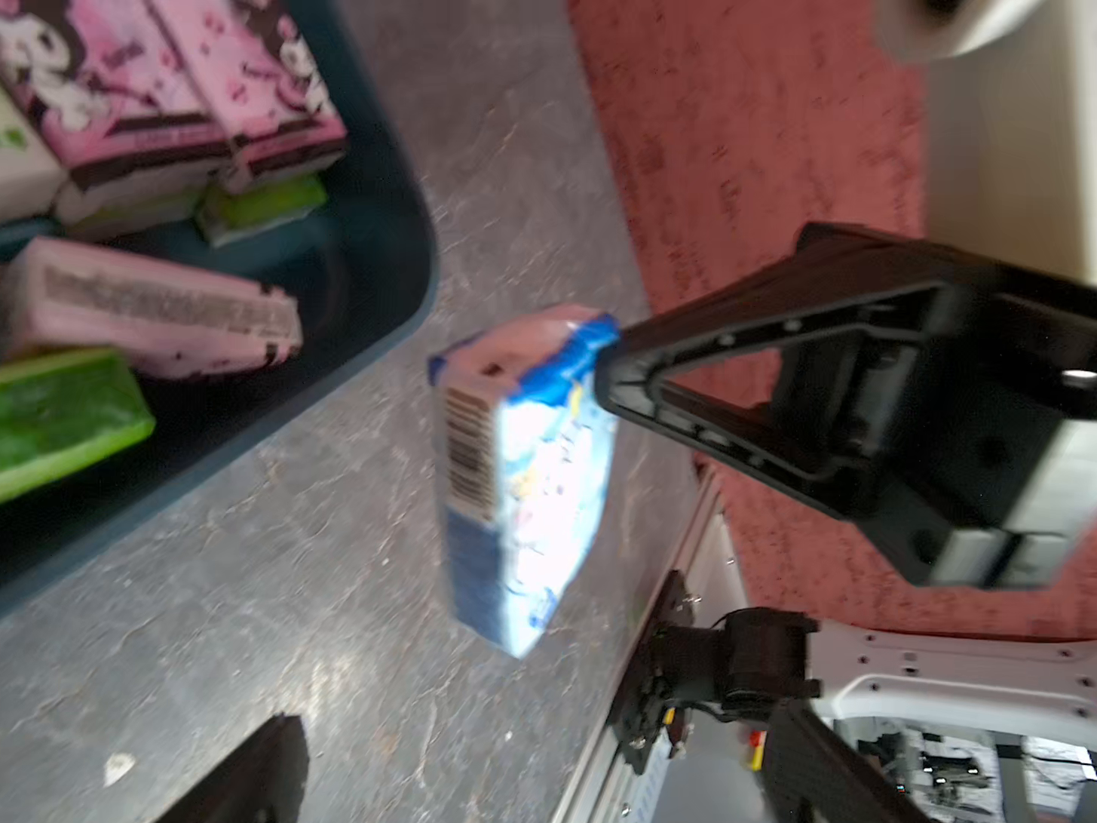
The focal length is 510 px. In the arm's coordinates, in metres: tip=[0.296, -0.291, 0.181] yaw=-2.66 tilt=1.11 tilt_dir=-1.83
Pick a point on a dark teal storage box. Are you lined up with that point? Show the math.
Dark teal storage box: at (384, 259)
Where the gripper would land if lowered vertically: (173, 663)
Gap right in the image ≈ 0.051 m
Gap up in the image ≈ 0.174 m
Image right, in the arm's axes = (cos(yaw), sin(yaw)) = (cos(-2.66), sin(-2.66)) = (-0.886, -0.463)
Image up, in the arm's axes = (-sin(yaw), cos(yaw)) = (0.463, -0.886)
Move = gap right * image right + gap up * image up = 0.051 * (-0.886, -0.463) + 0.174 * (0.463, -0.886) = (0.035, -0.178) m
Goal = tip + move = (0.296, -0.291) + (0.035, -0.178) = (0.331, -0.469) m
Distance to move = sqrt(0.035^2 + (-0.178)^2) = 0.181 m
Lined up (within 0.02 m)? 0.181 >= 0.02, so no
